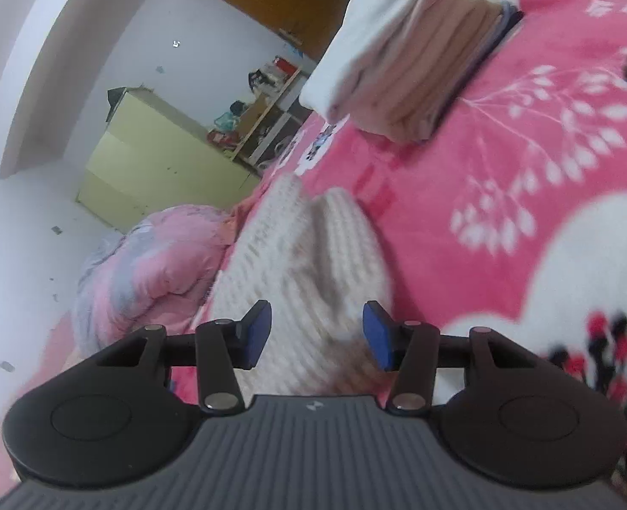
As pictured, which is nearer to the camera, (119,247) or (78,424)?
(78,424)

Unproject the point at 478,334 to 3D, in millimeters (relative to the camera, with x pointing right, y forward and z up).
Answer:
(47, 81, -24)

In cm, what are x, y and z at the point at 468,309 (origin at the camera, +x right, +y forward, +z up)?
(9.0, 16.9, -3.3)

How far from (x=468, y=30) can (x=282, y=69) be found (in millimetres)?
2058

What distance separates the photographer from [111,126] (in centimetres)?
192.9

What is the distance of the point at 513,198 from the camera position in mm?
176

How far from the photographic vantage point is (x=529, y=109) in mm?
192

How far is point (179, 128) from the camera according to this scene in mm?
2057

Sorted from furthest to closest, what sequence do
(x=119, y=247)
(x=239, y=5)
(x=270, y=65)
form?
(x=270, y=65), (x=239, y=5), (x=119, y=247)

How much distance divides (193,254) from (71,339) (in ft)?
3.735

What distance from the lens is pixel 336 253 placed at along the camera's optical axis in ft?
0.882

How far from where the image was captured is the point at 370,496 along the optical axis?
3.7 cm

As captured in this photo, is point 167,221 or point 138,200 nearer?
point 167,221

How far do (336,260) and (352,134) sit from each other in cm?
41.7

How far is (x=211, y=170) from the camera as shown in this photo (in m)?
2.230

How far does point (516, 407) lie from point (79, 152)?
10.917ft

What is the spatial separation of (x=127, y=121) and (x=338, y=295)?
2.444 meters

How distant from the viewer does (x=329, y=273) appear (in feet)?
0.828

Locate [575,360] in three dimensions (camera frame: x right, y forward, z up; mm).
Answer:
(113, 98, -48)

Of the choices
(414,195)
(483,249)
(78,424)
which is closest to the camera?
(78,424)

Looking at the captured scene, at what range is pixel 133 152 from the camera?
2.063m

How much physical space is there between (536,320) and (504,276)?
38 mm

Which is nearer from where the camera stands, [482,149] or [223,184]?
[482,149]
